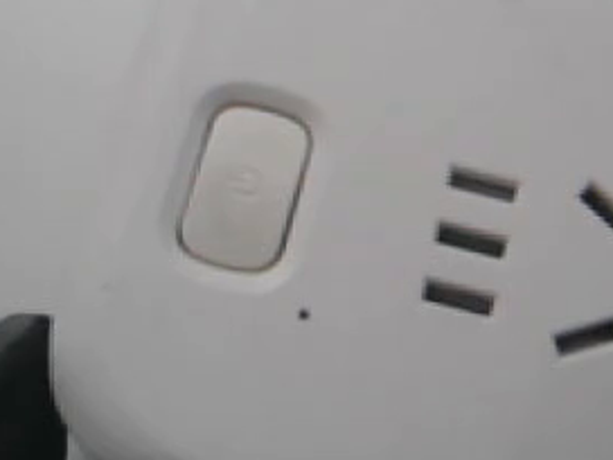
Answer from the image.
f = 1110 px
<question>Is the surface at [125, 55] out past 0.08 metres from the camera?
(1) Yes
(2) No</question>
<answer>1</answer>
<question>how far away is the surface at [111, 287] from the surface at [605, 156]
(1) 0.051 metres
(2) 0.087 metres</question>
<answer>1</answer>
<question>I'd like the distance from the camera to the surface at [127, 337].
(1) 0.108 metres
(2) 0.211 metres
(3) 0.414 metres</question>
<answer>1</answer>
